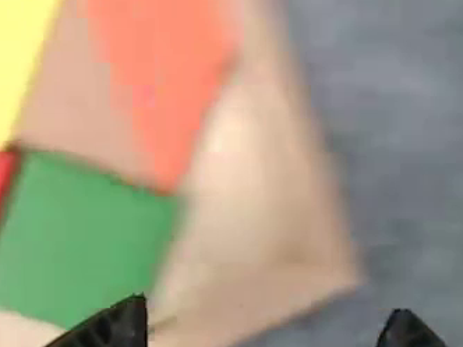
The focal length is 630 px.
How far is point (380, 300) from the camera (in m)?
0.159
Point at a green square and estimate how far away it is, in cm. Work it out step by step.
Location: (73, 247)
Opposite edges: (51, 322), (104, 172)
Size in the image = √((104 - 51)² + (322 - 172)²) = 159 px
Real size ≈ 3.7 cm
Distance from the camera = focal length × real size / size in the image = 630 × 3.7 / 159 = 14.7 cm
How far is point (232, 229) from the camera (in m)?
0.149
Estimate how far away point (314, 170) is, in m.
0.146
